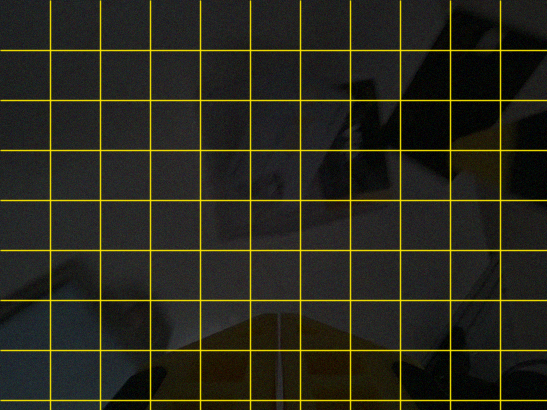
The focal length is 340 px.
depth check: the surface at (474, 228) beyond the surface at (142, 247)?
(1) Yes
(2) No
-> 1
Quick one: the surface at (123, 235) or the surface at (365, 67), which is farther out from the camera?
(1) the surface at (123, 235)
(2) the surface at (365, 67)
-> 2
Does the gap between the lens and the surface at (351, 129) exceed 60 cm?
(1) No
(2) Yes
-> 1
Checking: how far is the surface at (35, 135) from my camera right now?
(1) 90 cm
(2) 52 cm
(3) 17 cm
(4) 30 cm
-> 3
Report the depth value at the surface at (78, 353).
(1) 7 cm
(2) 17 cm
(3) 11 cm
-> 2
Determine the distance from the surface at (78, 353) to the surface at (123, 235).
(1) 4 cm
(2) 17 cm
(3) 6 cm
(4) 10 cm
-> 3
